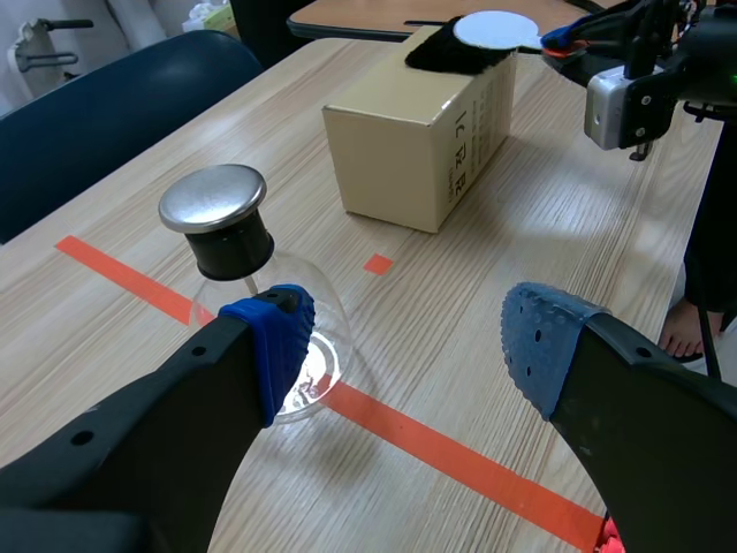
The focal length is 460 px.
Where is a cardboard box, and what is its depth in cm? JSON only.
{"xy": [412, 135], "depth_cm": 32.5}
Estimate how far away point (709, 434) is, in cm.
7.2
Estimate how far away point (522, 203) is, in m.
0.40
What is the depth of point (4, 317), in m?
0.39
